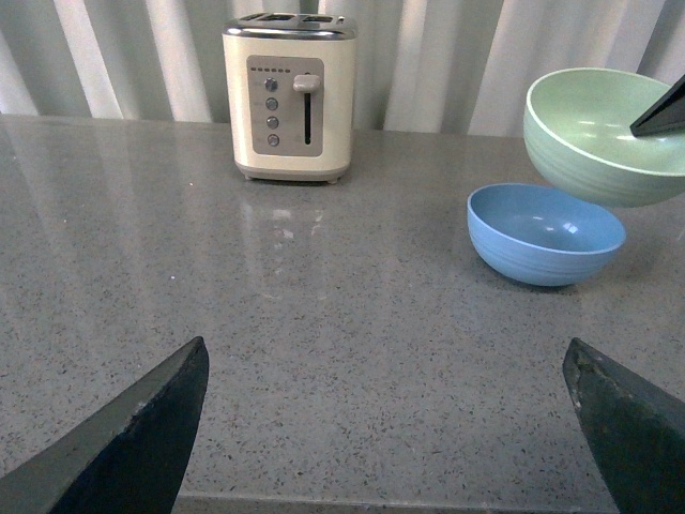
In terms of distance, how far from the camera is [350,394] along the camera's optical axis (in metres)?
0.28

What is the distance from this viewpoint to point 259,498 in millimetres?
218

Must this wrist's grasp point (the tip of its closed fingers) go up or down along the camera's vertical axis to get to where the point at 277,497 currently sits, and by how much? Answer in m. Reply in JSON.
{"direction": "down", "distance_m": 0.100}

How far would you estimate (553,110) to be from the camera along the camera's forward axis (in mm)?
362

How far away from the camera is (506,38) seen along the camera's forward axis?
2.282ft

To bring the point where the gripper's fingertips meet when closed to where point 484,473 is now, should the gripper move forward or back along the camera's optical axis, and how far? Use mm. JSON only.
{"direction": "forward", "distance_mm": 132}

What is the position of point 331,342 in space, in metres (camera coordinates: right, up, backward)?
(-0.008, -0.058, -0.316)

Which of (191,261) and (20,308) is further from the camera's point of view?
(191,261)

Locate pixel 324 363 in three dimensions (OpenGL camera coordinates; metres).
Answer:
(-0.012, -0.070, -0.297)

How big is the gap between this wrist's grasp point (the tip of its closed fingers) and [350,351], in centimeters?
21.1

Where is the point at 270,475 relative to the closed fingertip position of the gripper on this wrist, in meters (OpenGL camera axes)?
(-0.048, -0.093, -0.127)

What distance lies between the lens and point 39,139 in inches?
26.93

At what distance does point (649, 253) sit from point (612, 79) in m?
0.20

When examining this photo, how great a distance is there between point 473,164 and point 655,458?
0.63 meters

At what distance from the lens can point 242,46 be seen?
1.489 ft

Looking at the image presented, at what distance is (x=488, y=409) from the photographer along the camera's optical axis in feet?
0.89

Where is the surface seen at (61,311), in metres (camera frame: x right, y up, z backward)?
(-0.220, -0.038, -0.332)

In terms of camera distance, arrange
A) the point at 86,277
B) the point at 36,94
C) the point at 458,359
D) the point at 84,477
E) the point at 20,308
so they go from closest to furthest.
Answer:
the point at 84,477 → the point at 458,359 → the point at 20,308 → the point at 86,277 → the point at 36,94

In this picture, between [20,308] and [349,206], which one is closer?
[20,308]

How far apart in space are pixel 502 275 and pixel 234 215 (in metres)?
0.29

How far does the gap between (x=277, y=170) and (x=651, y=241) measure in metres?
0.44

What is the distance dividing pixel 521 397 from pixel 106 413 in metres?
0.27

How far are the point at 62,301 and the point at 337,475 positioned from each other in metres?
0.26

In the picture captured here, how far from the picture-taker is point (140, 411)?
0.238 feet

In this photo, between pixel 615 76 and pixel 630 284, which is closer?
pixel 615 76

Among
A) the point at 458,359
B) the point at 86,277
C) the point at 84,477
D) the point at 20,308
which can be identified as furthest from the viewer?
the point at 86,277

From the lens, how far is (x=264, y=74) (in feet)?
1.53
